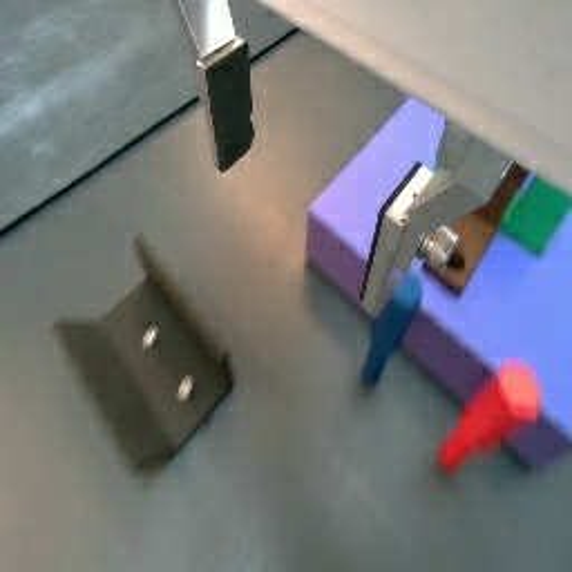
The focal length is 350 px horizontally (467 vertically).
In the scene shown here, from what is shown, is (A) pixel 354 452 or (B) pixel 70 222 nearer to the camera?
(A) pixel 354 452

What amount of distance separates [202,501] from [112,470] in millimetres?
72

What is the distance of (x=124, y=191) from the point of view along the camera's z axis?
392 mm

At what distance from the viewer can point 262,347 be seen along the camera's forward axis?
12.09 inches

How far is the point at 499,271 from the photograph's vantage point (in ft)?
0.91

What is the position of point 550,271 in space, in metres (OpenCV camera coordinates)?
(0.217, -0.009, 0.276)

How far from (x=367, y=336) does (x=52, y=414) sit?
0.27 meters

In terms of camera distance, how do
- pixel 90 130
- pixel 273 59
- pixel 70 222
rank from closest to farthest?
pixel 70 222 < pixel 90 130 < pixel 273 59

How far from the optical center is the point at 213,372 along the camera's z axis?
0.29 m

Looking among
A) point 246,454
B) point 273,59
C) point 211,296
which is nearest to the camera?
point 246,454

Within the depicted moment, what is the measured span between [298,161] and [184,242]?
0.15 meters

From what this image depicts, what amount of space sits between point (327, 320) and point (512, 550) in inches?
7.18

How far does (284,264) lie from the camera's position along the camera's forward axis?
346mm

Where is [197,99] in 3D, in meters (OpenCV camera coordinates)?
(-0.110, -0.188, 0.467)

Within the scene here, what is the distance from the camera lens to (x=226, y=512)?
250 mm

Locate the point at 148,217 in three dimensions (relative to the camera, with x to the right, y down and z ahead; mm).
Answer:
(-141, -55, 374)

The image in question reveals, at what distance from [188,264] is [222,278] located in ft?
0.12

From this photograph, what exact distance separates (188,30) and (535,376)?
0.868 ft

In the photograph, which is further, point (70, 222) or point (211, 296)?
point (70, 222)

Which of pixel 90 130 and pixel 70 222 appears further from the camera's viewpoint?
pixel 90 130

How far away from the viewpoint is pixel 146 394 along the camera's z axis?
0.927ft

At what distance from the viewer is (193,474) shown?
262 mm

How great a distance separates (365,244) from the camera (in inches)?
11.29
